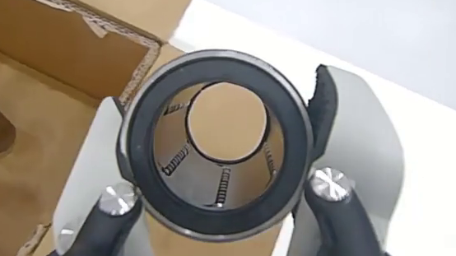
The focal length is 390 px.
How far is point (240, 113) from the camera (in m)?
0.265
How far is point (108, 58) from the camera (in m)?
0.327
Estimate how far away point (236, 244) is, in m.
0.225
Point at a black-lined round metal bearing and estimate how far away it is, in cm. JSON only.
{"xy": [201, 196], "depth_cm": 10.5}
